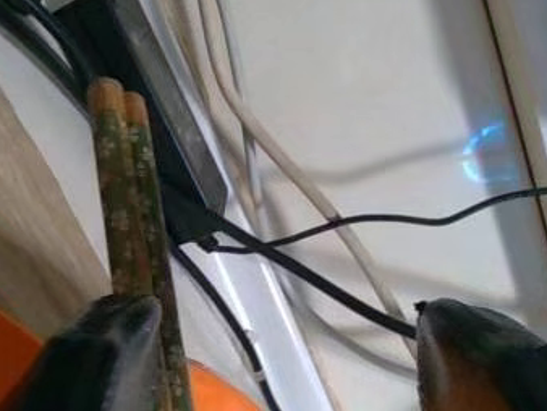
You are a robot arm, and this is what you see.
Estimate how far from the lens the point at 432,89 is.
38.4 centimetres.
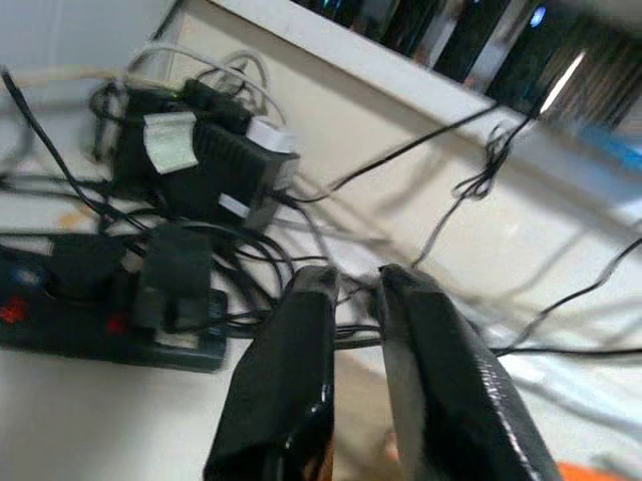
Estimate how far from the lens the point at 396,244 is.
48.0 centimetres.
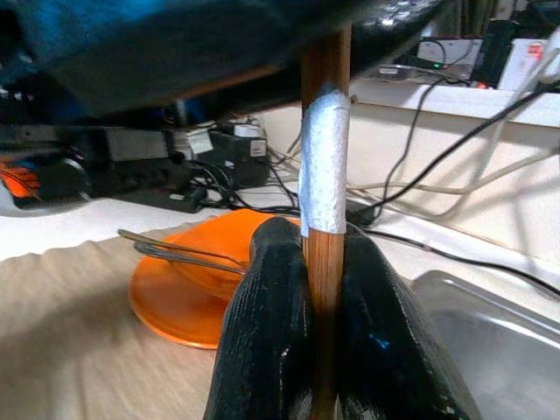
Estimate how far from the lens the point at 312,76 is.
6.5 centimetres.
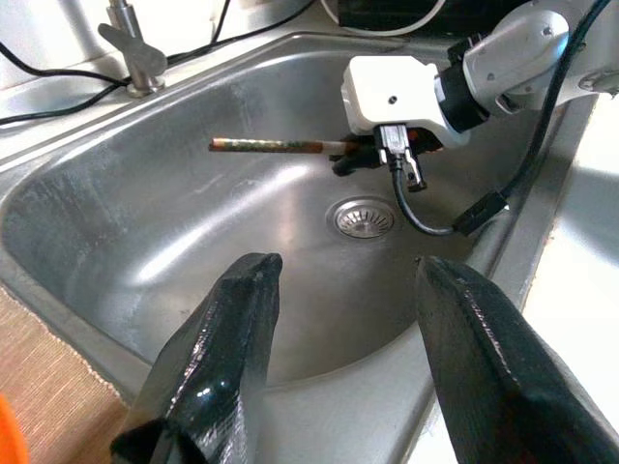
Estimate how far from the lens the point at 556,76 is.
22.2 centimetres.
